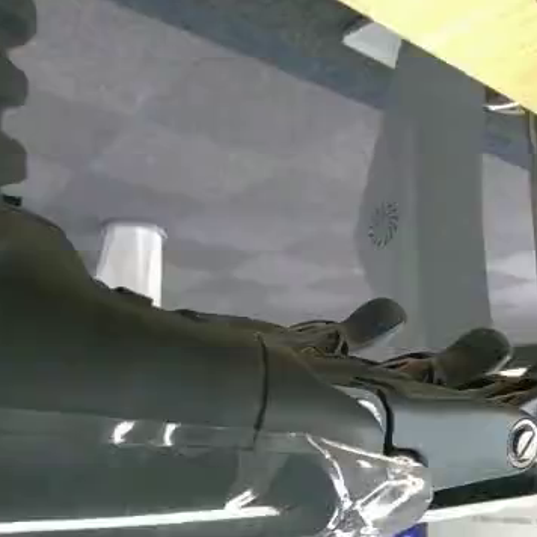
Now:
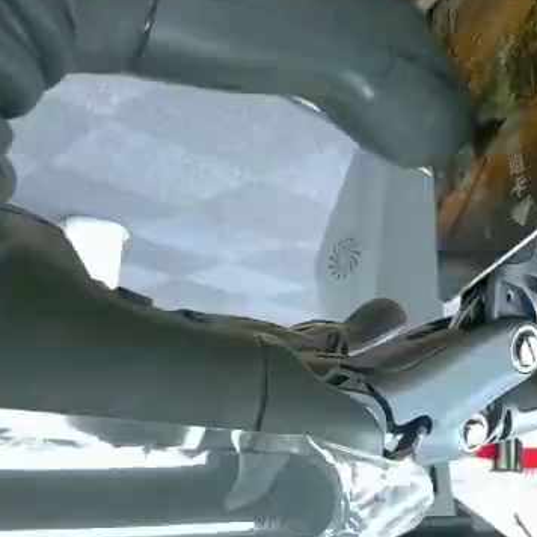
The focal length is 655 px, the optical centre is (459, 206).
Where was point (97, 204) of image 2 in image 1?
[135, 207]
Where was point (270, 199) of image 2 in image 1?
[302, 185]
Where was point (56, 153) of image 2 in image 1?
[90, 159]
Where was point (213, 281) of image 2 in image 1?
[253, 274]
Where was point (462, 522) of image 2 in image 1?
[528, 472]
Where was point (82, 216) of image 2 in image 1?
[121, 221]
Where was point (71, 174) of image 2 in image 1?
[107, 180]
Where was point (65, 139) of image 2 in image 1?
[97, 145]
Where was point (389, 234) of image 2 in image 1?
[425, 196]
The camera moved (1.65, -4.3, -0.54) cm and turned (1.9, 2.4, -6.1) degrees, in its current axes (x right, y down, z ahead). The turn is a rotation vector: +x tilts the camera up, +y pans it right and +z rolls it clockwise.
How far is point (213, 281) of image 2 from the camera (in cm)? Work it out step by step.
In image 1: (253, 274)
Lens distortion: small
Without the rotation = (253, 274) rotated by (-1.9, -2.4, 6.1) degrees = (214, 273)
Parallax in y = 273 - 281 = -8 px, too small to triangulate
Estimated depth ~ 358.7 cm
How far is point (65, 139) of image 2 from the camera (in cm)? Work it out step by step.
In image 1: (97, 145)
Lens distortion: small
Without the rotation = (97, 145) rotated by (-1.9, -2.4, 6.1) degrees = (69, 125)
Parallax in y = 125 - 139 = -14 px
Pixels from centre = 125 - 206 = -81 px
Depth = (focal length * move down - pixels from centre * move ahead) / parallax = (655 * (-4.3) - (-81) * (-0.54)) / (-14) = (-2816.5 - 43.74) / (-14) = -2860.24 / (-14) = 204.3 cm
